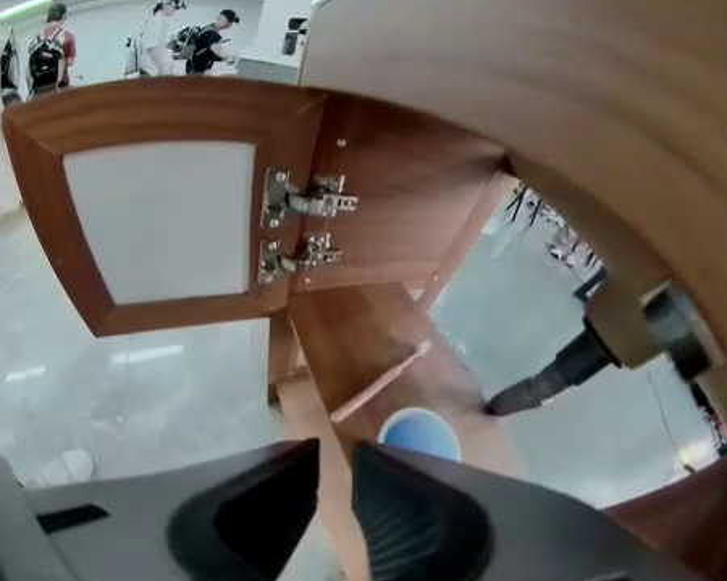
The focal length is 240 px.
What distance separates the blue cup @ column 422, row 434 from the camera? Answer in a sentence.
In camera coordinates, the blue cup @ column 422, row 434 has a depth of 19.7 cm.
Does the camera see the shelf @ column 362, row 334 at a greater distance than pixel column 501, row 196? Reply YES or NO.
NO
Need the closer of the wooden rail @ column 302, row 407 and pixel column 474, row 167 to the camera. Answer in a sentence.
Between the wooden rail @ column 302, row 407 and pixel column 474, row 167, the lens is nearest to pixel column 474, row 167.
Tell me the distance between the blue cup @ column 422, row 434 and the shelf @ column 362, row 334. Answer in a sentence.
In the real scene, the blue cup @ column 422, row 434 and the shelf @ column 362, row 334 are separated by 16.9 cm, point to point.
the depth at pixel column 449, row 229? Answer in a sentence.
Pixel column 449, row 229 lies at roughly 41.0 cm from the camera.
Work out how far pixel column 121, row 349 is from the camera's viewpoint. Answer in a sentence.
Measured from the camera, pixel column 121, row 349 is 54.6 cm away.
